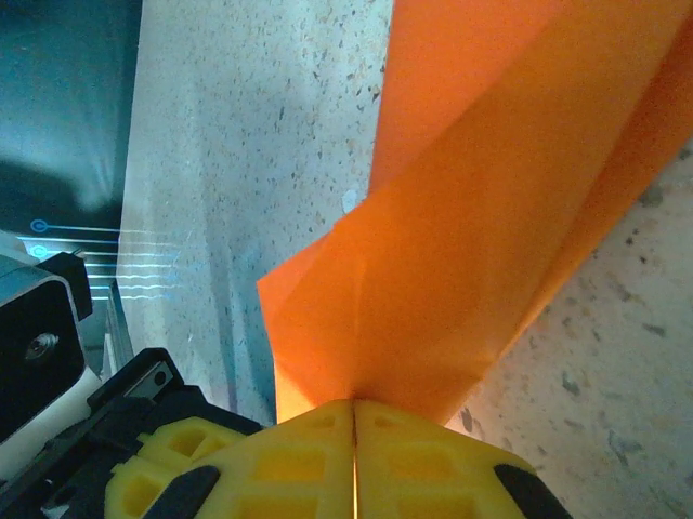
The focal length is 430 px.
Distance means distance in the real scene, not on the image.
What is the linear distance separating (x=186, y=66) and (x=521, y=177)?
29.6 cm

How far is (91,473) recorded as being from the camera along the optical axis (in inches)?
5.09

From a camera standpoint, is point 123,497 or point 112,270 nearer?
point 123,497

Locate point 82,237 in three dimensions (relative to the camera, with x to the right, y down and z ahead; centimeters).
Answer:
(-35.9, -3.6, 56.9)

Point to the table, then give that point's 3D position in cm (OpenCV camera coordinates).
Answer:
(260,130), at (-4.0, -6.0, 19.1)

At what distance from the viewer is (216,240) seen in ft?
0.783

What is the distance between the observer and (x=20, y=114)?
47.9 cm

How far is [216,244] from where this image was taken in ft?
0.783

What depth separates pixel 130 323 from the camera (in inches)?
18.58

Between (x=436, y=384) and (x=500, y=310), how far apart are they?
0.022 m

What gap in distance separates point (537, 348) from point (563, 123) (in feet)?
0.138

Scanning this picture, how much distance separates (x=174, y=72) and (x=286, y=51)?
0.200 m

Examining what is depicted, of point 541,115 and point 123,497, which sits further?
point 123,497

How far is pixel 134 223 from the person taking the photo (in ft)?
1.495

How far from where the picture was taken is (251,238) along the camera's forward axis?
197 millimetres

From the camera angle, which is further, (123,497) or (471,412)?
(123,497)

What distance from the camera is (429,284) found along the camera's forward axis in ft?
0.268

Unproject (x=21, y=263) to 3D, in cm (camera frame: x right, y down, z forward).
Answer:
(-9.2, 0.0, 11.8)
